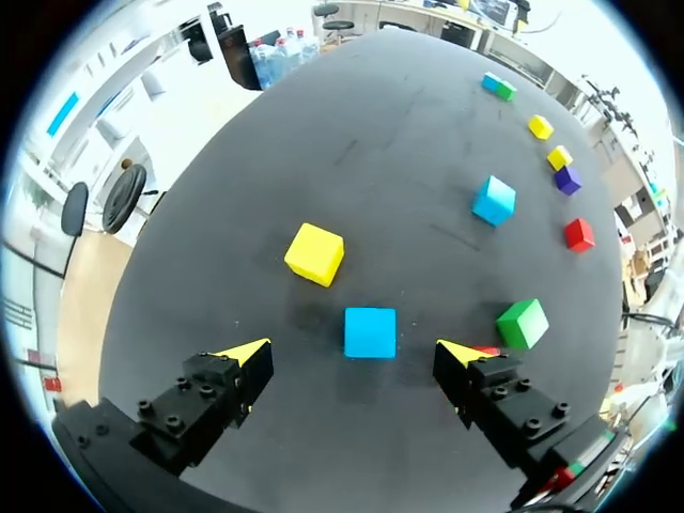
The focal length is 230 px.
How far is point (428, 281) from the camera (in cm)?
16.8
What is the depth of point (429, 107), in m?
0.238
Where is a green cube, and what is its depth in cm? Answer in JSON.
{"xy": [523, 323], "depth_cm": 12.8}
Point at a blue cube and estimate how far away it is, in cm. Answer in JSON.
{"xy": [371, 331], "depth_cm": 12.9}
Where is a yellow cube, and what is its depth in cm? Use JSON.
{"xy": [314, 253], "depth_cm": 14.3}
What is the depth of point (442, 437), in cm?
12.9
